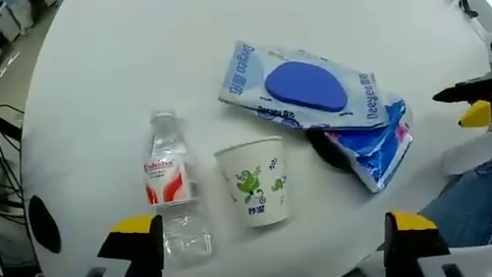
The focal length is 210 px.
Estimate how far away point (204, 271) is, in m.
0.19
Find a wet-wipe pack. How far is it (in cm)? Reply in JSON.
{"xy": [292, 87], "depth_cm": 25.8}
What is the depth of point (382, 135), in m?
0.24
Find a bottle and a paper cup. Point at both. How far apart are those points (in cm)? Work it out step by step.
Bottle: at (172, 189), depth: about 17.0 cm
Paper cup: at (252, 166), depth: about 18.5 cm
Difference across the image: about 7.9 cm
Depth difference = 18.5 - 17.0 = 1.5 cm
Distance = sqrt(difference across the image^2 + depth difference^2) = sqrt(7.9^2 + 1.5^2) = 8.0 cm
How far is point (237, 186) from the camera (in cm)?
18.6
